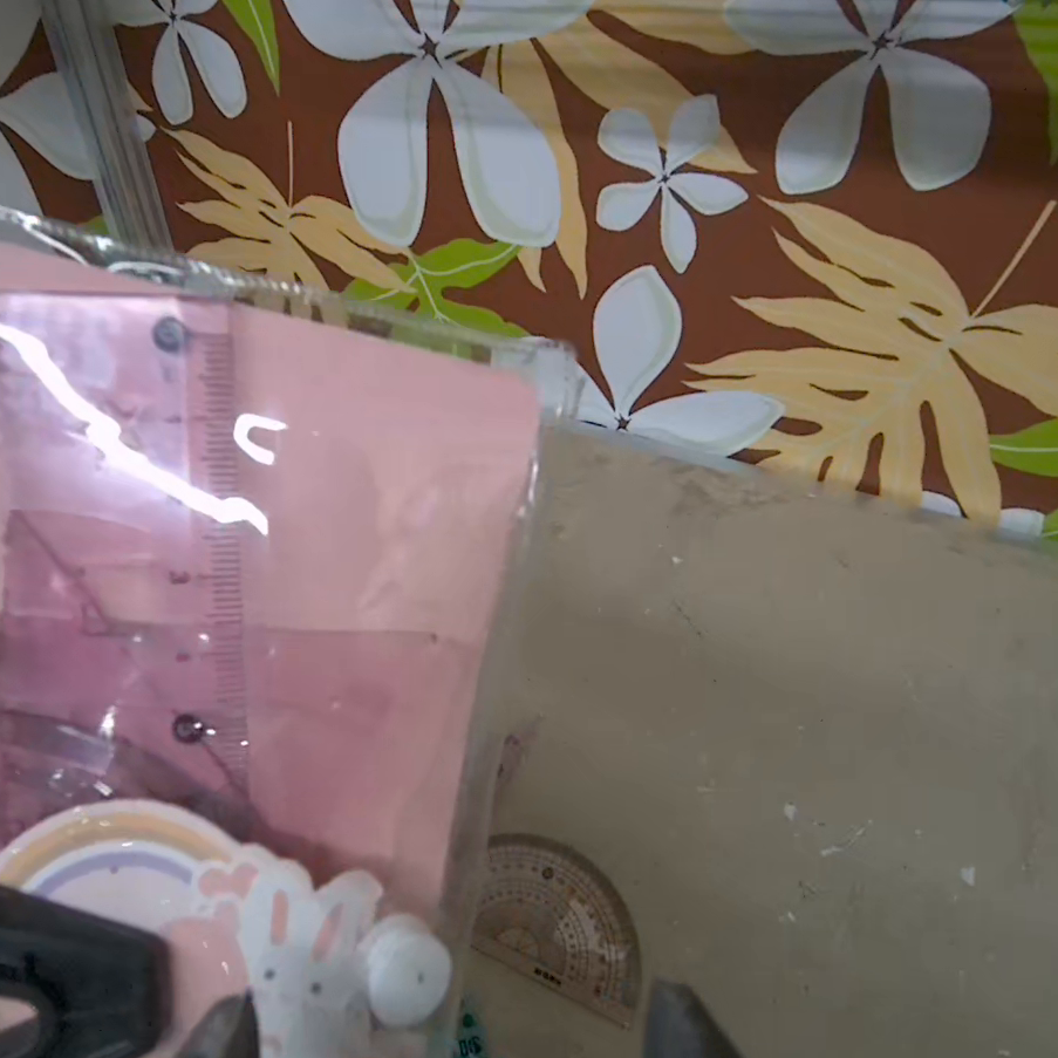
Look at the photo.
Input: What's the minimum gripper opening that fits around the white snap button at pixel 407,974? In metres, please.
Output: 0.012 m
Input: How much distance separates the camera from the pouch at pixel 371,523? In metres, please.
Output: 0.109 m
